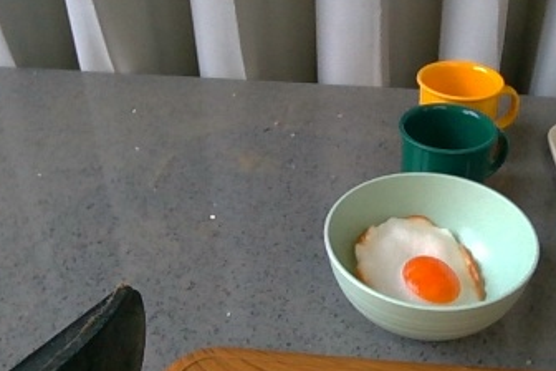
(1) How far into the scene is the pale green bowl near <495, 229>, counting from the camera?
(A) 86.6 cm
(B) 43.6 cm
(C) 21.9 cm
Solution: (B) 43.6 cm
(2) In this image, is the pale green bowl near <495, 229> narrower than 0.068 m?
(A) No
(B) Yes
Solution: (A) No
